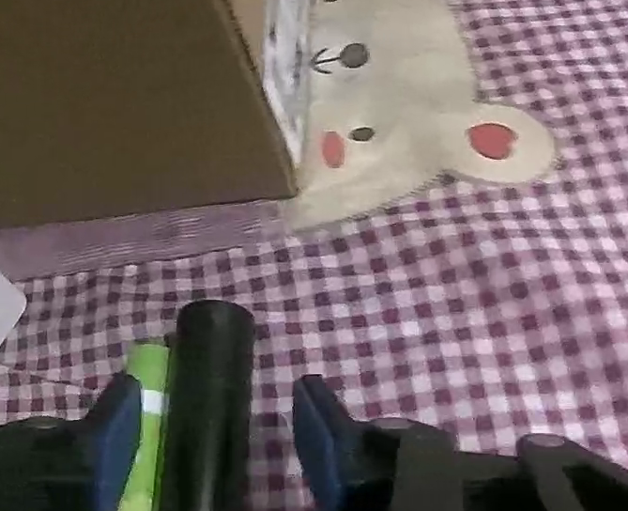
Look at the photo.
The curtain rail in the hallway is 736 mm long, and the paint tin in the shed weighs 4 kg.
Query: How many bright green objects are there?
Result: Just one
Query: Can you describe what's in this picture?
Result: A robot gripper is over a checked cloth with a cartoon animal face on it, near a brown box, a black cylinder and a green stick-like object.
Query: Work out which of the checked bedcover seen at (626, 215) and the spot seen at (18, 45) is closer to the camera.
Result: the spot seen at (18, 45)
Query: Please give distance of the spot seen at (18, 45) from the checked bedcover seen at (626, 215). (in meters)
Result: 0.194 m
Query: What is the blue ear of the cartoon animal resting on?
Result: The ear isn't blue; it's cream with a red centre.
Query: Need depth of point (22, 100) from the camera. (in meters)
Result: 0.196 m
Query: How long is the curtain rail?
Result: The curtain rail is 736 mm long.
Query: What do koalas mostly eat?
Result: Koalas mostly eat eucalyptus leaves.
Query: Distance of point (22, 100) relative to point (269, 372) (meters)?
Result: 0.114 m
